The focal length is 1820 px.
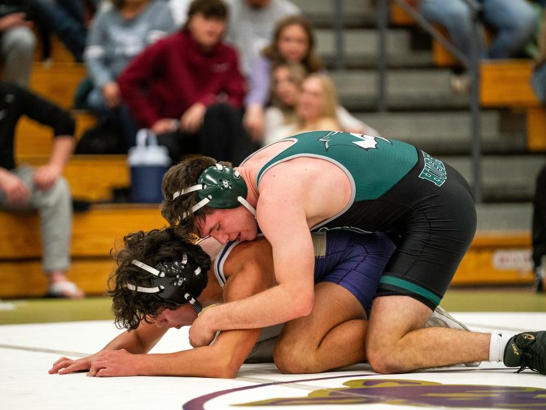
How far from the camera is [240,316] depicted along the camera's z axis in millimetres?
4765

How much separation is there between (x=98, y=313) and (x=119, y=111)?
316 cm

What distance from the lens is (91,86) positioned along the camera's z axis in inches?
492

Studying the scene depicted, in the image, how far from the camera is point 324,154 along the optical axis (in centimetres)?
518

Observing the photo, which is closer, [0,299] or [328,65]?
[0,299]

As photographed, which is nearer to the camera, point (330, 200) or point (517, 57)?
point (330, 200)

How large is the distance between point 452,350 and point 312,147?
70 centimetres

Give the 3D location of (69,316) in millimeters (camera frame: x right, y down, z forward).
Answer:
(-967, 528, 8638)

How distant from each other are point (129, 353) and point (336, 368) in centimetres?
61

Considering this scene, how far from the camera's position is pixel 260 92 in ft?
38.4

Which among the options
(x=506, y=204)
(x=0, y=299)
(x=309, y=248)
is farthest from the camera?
(x=506, y=204)

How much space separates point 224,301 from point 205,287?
7 centimetres

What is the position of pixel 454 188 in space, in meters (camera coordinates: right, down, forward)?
(0.55, -0.05, 5.53)

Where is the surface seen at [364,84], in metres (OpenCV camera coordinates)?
(0.70, -0.92, 13.99)

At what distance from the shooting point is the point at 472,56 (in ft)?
40.9

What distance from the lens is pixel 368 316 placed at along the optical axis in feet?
18.3

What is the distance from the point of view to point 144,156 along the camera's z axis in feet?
35.6

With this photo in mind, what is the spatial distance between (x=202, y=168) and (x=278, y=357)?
579 mm

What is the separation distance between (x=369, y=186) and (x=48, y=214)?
16.4 feet

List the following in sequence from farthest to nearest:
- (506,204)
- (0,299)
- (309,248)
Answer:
(506,204)
(0,299)
(309,248)

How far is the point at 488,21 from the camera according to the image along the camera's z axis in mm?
13615

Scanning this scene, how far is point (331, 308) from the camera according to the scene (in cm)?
533

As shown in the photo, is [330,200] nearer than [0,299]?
Yes
